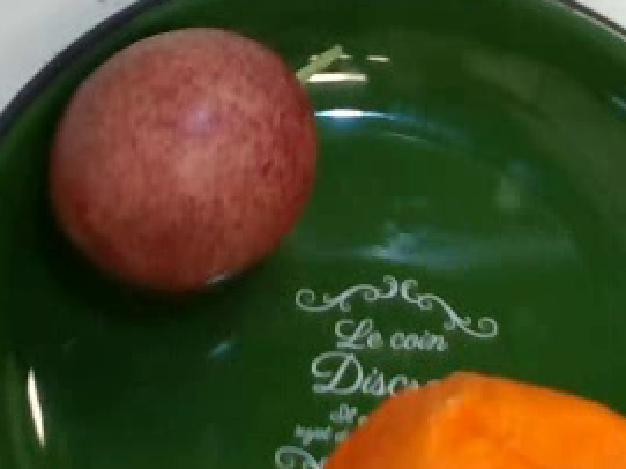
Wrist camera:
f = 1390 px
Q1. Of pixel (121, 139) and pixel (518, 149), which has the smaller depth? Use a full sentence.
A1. In this photo, of pixel (121, 139) and pixel (518, 149), the one closer to the camera is pixel (121, 139).

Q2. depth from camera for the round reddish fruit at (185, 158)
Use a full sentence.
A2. The depth of the round reddish fruit at (185, 158) is 31.9 cm.

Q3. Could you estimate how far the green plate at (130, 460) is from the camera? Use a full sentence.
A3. The distance between the lens and the green plate at (130, 460) is 34.1 cm.

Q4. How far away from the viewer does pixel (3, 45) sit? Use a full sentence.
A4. Seen from the camera, pixel (3, 45) lies at a depth of 38.7 cm.

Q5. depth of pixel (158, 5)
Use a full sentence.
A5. The image puts pixel (158, 5) at a depth of 36.6 cm.

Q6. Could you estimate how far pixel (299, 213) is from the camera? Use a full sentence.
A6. The camera is separated from pixel (299, 213) by 37.6 cm.

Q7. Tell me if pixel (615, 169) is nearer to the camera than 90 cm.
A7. yes

